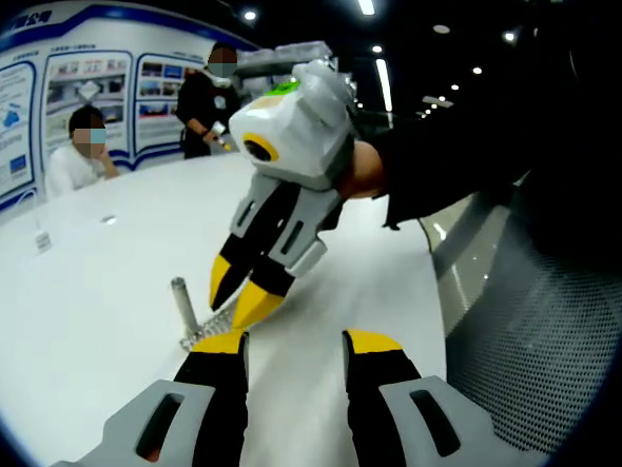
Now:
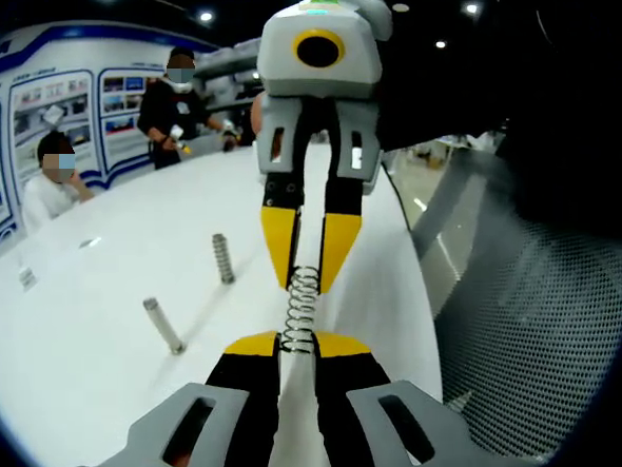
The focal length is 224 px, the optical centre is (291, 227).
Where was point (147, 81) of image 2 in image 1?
[185, 71]
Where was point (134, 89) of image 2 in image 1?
[172, 77]
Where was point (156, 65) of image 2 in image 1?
[196, 57]
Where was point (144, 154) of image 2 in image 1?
[175, 142]
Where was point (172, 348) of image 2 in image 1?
[189, 332]
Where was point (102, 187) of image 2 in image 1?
[129, 167]
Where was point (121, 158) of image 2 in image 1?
[151, 143]
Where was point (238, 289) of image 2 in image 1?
hidden
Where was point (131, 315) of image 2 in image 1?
[148, 294]
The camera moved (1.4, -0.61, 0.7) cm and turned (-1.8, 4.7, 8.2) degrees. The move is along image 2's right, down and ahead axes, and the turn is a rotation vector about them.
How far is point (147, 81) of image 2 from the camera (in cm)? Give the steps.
Match in image 1: (185, 71)
Lens distortion: too large to triangulate
Depth by eye: about 174.7 cm
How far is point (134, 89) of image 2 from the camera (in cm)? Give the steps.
Match in image 1: (172, 77)
Lens distortion: too large to triangulate
Depth by eye: about 162.5 cm
